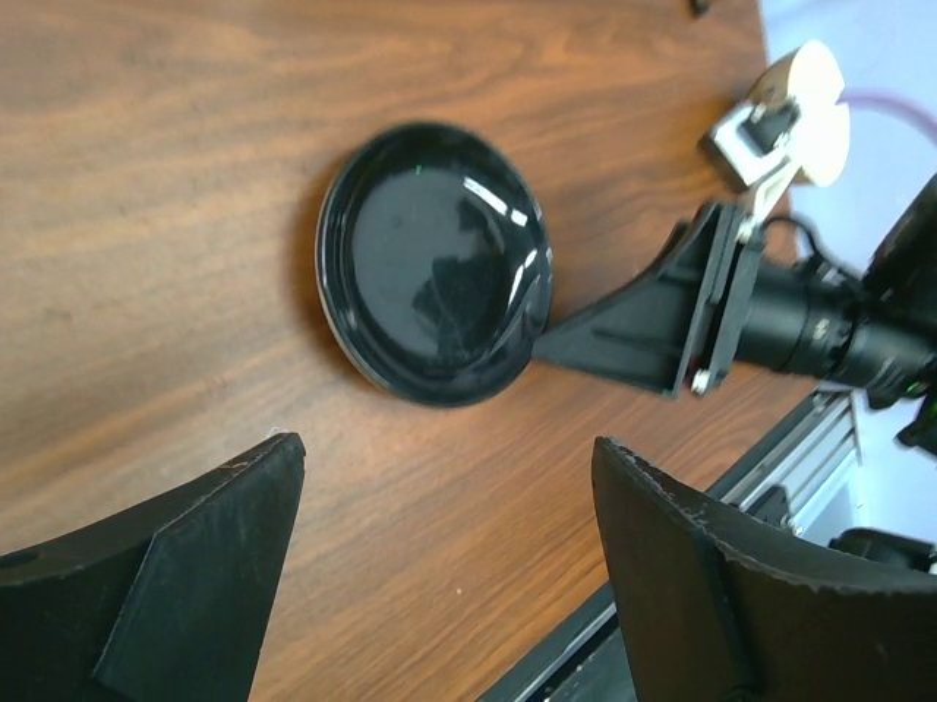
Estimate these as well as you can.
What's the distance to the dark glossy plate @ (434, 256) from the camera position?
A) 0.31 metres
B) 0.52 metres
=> A
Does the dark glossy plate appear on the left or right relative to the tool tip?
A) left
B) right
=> A
